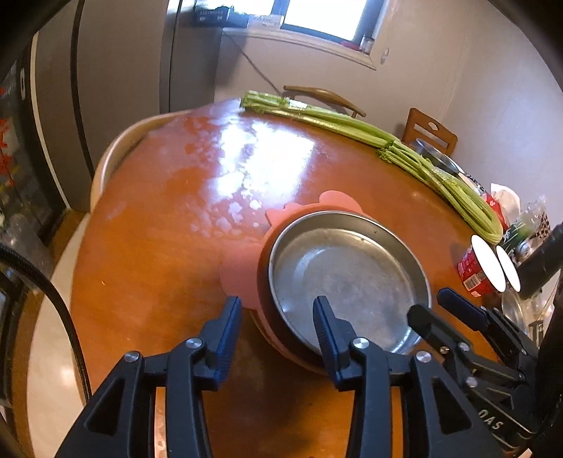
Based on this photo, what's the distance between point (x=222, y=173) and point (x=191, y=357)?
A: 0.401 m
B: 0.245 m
B
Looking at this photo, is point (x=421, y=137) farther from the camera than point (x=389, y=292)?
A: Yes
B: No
A
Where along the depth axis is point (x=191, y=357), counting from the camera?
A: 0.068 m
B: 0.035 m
A
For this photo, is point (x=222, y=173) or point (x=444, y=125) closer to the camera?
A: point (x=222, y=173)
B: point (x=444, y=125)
A
